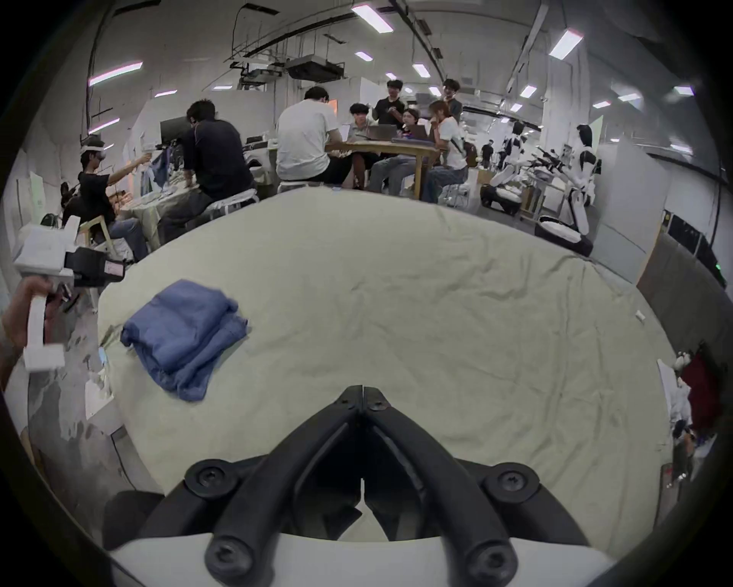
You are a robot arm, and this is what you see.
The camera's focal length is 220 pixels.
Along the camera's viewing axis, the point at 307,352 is 0.285 m out.
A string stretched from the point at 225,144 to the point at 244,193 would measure 0.363 m.
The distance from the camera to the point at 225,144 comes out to 0.915 m.
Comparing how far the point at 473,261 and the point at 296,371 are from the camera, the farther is the point at 473,261.
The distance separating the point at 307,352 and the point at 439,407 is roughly 0.185 m.
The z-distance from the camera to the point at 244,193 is 1.197 m.
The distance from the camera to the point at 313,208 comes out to 0.809 m.
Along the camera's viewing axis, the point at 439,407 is 0.227 m out.
